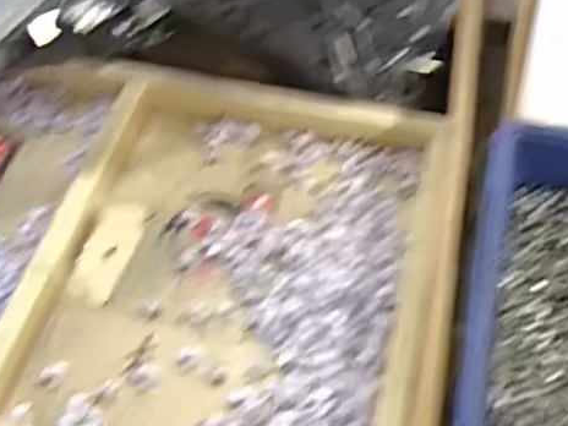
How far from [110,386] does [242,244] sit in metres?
0.083

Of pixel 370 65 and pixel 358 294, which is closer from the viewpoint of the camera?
pixel 358 294

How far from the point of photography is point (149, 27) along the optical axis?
41.2cm

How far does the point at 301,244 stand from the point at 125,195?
90 millimetres

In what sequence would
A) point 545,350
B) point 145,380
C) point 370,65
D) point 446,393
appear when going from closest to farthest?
point 446,393
point 545,350
point 145,380
point 370,65

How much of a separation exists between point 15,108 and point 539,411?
11.60 inches

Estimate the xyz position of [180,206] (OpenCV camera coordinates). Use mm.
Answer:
(-49, -4, 376)

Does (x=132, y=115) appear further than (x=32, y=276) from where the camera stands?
Yes

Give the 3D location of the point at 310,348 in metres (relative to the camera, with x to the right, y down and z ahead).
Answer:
(0.012, 0.056, 0.327)

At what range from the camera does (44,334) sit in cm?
34.6

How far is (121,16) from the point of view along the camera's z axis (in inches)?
15.67

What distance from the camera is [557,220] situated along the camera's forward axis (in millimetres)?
323

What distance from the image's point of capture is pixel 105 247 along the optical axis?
0.366 metres

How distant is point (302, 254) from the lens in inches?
13.85

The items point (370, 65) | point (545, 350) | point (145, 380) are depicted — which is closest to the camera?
point (545, 350)

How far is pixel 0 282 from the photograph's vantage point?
351 millimetres

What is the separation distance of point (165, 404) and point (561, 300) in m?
0.165

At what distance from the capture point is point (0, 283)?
1.150 feet

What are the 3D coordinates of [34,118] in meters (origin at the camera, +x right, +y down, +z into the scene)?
(-0.129, -0.050, 0.411)

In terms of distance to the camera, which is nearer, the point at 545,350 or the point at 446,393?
the point at 446,393

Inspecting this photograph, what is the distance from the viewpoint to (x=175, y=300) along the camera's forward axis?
0.350 meters

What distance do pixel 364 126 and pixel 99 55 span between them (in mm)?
146

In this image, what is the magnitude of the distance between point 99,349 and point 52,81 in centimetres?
15.6
